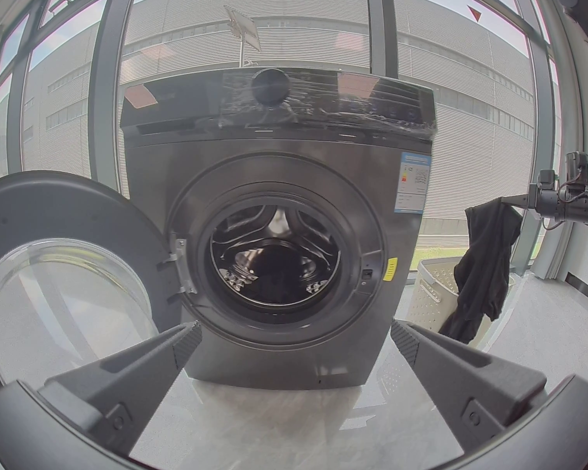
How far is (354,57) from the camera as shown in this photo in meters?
0.75

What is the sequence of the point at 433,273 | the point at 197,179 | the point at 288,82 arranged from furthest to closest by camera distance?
the point at 433,273 > the point at 197,179 > the point at 288,82

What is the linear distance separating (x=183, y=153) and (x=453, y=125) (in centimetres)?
130.6

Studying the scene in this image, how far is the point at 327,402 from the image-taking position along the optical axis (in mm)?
537

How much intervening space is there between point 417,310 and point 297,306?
500 millimetres

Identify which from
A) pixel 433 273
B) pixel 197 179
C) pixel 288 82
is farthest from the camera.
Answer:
pixel 433 273

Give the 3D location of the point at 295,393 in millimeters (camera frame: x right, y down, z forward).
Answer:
(7, 519, 564)

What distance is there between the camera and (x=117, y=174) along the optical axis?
0.89 m

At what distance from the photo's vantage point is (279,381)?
53.8 centimetres

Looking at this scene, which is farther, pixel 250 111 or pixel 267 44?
pixel 267 44

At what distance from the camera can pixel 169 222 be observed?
1.171ft

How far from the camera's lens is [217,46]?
0.74 meters

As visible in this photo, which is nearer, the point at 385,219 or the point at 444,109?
the point at 385,219

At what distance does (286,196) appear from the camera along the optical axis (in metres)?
0.34

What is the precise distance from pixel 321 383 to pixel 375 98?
736mm

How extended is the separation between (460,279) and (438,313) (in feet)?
0.57

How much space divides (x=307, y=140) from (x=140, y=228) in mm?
308

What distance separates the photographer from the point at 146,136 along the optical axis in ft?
0.95

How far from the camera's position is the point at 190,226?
0.36 meters

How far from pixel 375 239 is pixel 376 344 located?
0.31 m

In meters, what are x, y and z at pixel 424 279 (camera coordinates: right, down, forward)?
(0.457, 0.160, 0.637)

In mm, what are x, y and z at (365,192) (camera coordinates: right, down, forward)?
(124, -73, 338)

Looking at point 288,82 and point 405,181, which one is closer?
point 288,82
